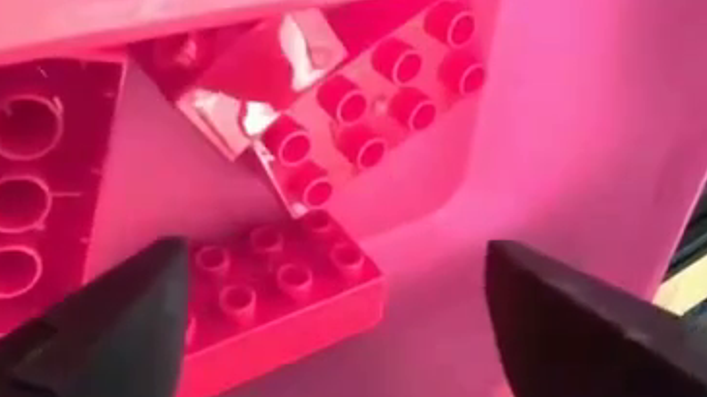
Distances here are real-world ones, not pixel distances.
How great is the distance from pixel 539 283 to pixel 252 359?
8.2 centimetres

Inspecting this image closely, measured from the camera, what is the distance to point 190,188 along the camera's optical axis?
0.15 m

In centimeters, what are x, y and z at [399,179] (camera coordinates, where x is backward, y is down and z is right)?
(-19.6, -0.6, 1.4)

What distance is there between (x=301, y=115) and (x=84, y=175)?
0.158ft

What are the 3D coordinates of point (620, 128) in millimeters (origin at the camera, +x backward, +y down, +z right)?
(-164, -18, 66)

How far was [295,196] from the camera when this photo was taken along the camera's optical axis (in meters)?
0.15

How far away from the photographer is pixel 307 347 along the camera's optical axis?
162 mm

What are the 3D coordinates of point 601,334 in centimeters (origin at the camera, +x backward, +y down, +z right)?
(-8.0, 1.6, 2.9)

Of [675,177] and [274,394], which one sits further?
[274,394]

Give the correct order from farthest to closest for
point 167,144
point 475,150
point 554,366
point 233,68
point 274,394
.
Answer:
point 475,150, point 274,394, point 167,144, point 233,68, point 554,366

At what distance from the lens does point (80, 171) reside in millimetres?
110

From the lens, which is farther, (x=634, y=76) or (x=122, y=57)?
(x=634, y=76)

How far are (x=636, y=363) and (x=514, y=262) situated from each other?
2.8 centimetres

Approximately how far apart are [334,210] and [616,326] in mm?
117

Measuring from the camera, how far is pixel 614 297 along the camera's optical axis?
0.09m

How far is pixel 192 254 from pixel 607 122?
0.365ft

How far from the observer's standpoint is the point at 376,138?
0.15 m

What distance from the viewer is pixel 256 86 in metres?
0.12

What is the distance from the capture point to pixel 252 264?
163 millimetres

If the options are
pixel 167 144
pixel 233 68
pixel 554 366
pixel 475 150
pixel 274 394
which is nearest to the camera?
pixel 554 366

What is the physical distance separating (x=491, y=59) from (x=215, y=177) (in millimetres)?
87

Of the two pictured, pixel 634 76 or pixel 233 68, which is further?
pixel 634 76

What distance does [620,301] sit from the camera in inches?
3.31
